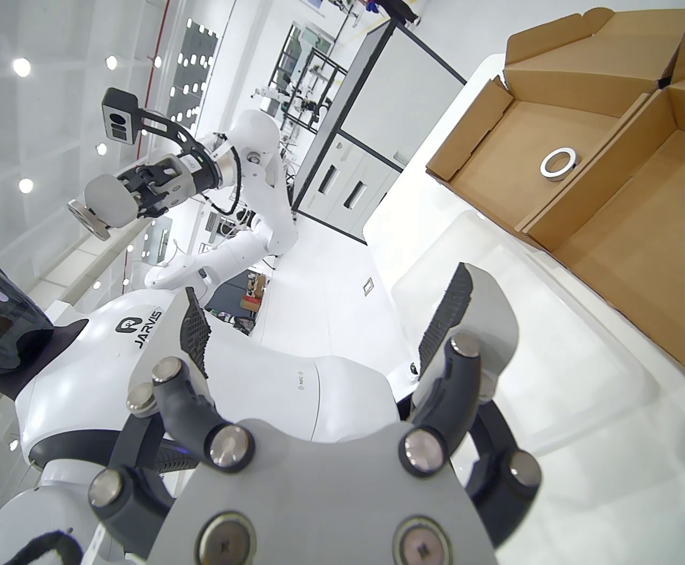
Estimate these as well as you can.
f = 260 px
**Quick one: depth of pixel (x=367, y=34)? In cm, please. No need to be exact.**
The camera is 93 cm from pixel (x=367, y=34).

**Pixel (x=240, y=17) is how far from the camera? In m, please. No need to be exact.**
Roughly 4.48 m from the viewpoint.

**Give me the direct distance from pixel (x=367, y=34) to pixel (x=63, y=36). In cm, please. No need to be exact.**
Just about 477 cm.

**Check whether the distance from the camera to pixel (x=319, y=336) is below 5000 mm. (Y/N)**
Y

